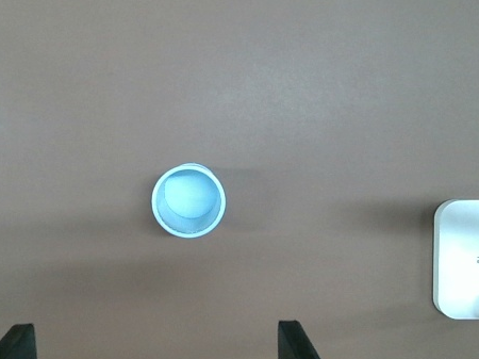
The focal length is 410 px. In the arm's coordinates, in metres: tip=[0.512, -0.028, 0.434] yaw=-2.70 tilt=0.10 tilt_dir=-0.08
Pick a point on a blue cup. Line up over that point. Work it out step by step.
Blue cup: at (187, 201)
Spot straight below the gripper: (201, 203)
Offset right in the picture ≈ -0.020 m
Offset up in the picture ≈ 0.003 m
Picture right, in the arm's axes = (cos(yaw), sin(yaw)) = (cos(-2.70), sin(-2.70)) = (-0.904, -0.427)
Picture up, in the arm's axes = (-sin(yaw), cos(yaw)) = (0.427, -0.904)
Move = offset right × picture right + offset up × picture up = -0.020 × (-0.904, -0.427) + 0.003 × (0.427, -0.904) = (0.019, 0.006) m
Goal = tip + move = (0.512, -0.028) + (0.019, 0.006) = (0.531, -0.022) m
Length of the move = √(0.019² + 0.006²) = 0.01992 m
Lined up already (within 0.02 m)? 0.01992 < 0.02, so yes
